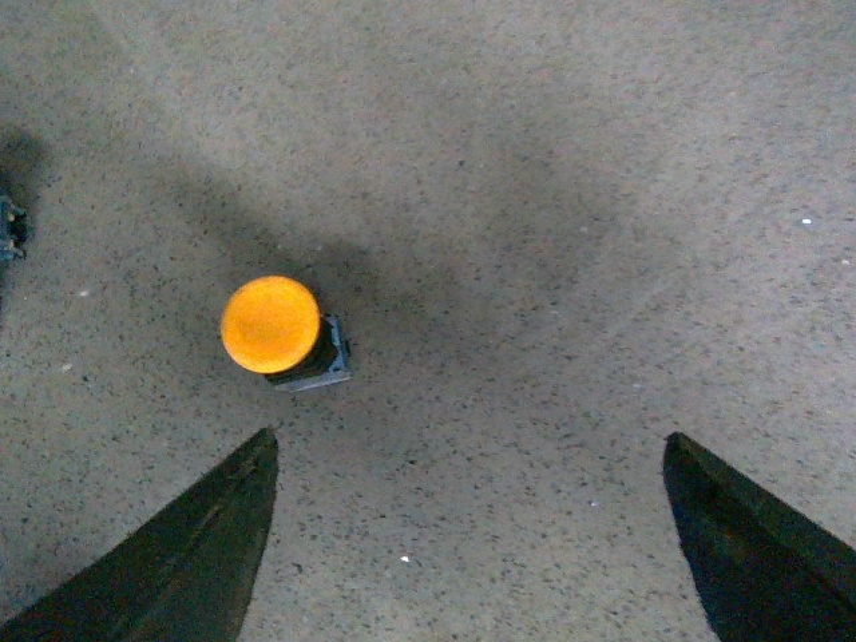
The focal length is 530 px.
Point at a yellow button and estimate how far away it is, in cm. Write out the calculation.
Location: (272, 317)
Endpoints: (225, 347), (316, 302)
Span in pixels = √((316 − 225)² + (347 − 302)²) = 102 px
Real span ≈ 3.7 cm
Depth = focal length × real span / span in pixels = 530 × 3.7 / 102 = 19.2 cm
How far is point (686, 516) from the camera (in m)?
0.091
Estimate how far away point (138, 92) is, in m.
0.306
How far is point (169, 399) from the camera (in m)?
0.261
